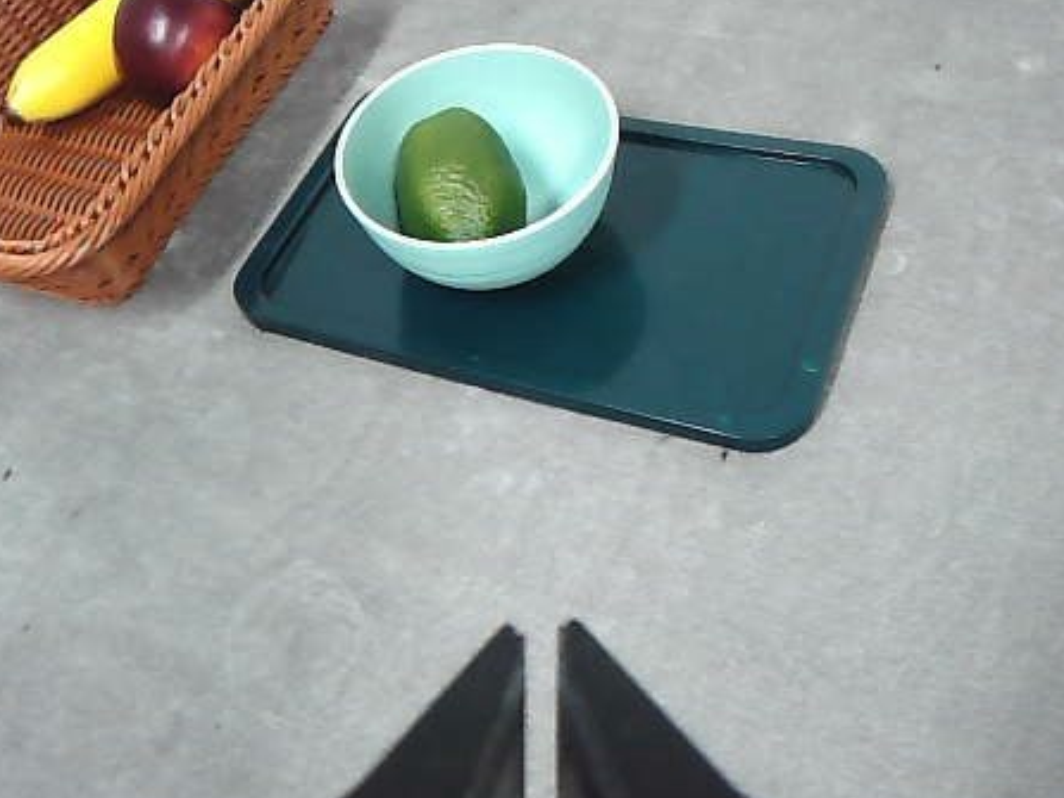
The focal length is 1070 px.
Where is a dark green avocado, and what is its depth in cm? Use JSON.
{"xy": [458, 177], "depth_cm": 45.3}
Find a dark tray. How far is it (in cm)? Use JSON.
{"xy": [731, 287], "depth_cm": 45.6}
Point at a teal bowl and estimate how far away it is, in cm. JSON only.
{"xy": [565, 141], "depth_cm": 47.7}
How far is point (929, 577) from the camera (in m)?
0.372
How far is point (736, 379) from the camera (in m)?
0.426
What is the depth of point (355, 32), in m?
0.605
